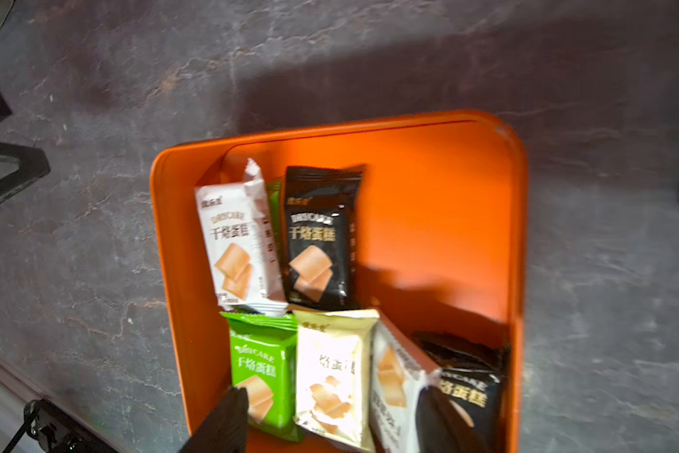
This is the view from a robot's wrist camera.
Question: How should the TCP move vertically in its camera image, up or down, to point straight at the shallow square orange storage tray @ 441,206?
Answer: up

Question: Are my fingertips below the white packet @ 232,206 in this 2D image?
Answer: yes

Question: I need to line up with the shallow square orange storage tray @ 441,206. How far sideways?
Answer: right: 0.060 metres

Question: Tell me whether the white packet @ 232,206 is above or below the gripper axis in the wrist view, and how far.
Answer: up: 0.008 metres

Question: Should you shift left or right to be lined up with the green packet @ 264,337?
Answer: left

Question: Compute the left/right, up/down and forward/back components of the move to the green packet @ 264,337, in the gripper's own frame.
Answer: left: 0.042 metres, down: 0.065 metres, forward: 0.093 metres

